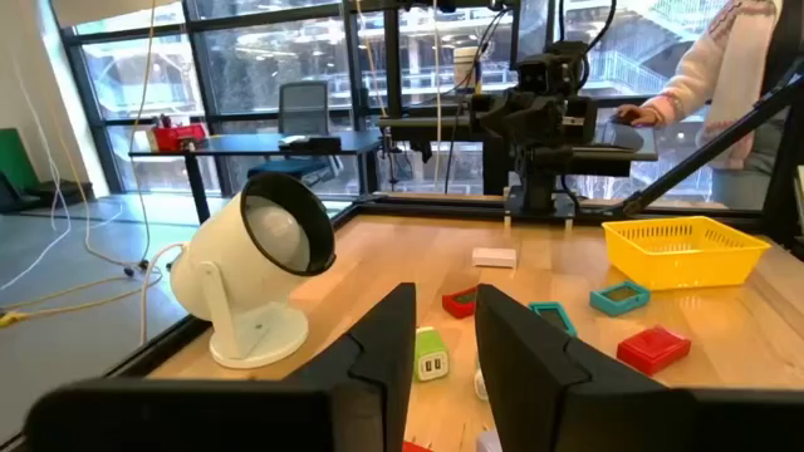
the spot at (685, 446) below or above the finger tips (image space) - below
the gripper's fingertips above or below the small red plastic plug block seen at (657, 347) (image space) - above
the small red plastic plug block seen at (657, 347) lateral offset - right by 22.4 centimetres
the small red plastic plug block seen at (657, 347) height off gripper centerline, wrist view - down by 17.6 centimetres
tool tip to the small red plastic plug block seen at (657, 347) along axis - 22.1 centimetres
